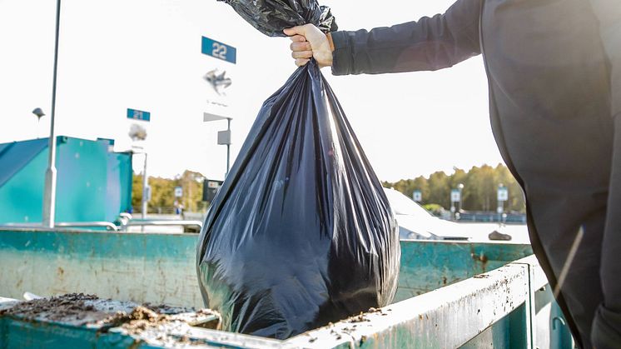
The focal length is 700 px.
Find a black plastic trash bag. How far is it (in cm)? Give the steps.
Location: (297, 220)
Edge pixels: (282, 337), (315, 62)
Apparent span = √((315 − 282)² + (337 − 62)²) = 277 px
Actual span ≈ 62.6 cm
Depth = focal length × actual span ÷ apparent span = 700 × 62.6 ÷ 277 = 158.2 cm
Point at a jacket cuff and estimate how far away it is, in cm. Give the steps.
Location: (341, 53)
Edge pixels: (340, 32), (343, 74)
Apparent span = √((343 − 340)² + (74 − 32)²) = 42 px
Actual span ≈ 10.4 cm
Depth = focal length × actual span ÷ apparent span = 700 × 10.4 ÷ 42 = 173.3 cm
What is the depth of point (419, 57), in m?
1.706
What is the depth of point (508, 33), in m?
1.473
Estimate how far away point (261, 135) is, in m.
1.686
